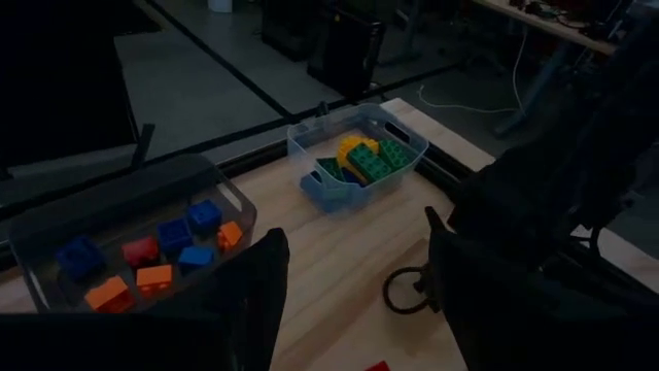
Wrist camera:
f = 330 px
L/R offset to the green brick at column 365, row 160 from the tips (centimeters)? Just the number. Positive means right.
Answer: 3.7
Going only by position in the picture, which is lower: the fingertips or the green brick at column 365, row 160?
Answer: The fingertips.
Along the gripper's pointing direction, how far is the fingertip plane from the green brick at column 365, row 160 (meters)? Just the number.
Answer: 0.376
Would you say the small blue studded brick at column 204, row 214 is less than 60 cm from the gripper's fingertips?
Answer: Yep.
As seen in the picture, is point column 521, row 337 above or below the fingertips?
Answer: Below.
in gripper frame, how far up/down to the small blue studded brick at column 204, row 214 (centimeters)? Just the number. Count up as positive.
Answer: -11.6
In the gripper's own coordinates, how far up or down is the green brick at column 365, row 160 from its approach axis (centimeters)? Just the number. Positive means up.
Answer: -7.2
